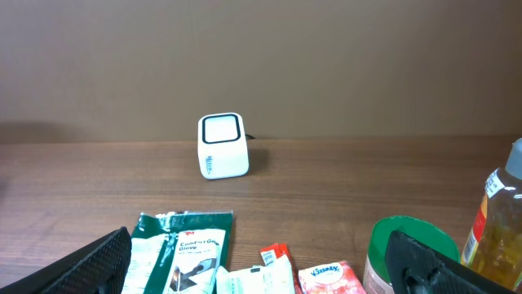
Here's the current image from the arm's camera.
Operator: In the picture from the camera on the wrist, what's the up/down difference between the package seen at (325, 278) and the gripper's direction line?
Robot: 15.3 cm down.
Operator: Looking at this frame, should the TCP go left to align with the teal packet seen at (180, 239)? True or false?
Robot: True.
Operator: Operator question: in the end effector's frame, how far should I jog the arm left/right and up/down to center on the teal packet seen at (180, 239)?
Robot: 10.5 cm left, 18.8 cm down.
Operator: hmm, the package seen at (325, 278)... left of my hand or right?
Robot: Right.
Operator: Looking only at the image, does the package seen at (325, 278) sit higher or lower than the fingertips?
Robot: Lower.
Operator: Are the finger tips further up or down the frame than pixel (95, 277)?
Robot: Up.
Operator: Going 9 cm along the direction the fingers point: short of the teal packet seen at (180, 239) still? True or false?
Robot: True.
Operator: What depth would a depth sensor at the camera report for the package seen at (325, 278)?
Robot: 25.7 cm.
